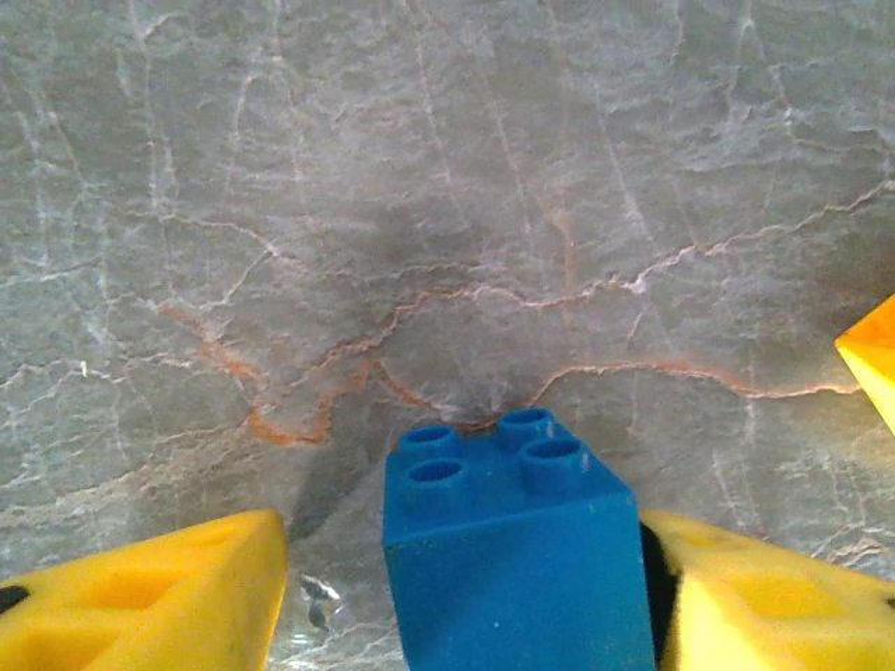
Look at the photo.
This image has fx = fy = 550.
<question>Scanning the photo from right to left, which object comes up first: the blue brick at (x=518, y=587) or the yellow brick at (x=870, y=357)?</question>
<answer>the yellow brick</answer>
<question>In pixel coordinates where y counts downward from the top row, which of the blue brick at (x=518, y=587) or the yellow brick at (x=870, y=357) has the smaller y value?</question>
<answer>the yellow brick</answer>
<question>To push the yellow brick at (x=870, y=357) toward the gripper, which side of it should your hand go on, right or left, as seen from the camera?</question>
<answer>right</answer>
